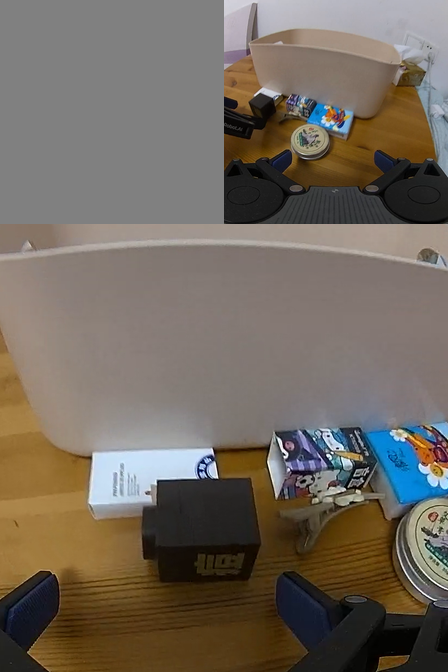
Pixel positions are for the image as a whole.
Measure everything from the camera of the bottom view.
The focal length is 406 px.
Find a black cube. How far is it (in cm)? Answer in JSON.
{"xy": [203, 535], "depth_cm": 14.9}
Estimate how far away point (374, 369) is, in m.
0.16
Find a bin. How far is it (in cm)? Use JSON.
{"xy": [251, 342], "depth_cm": 14.6}
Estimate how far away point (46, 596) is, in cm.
12.7
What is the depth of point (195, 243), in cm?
11.1
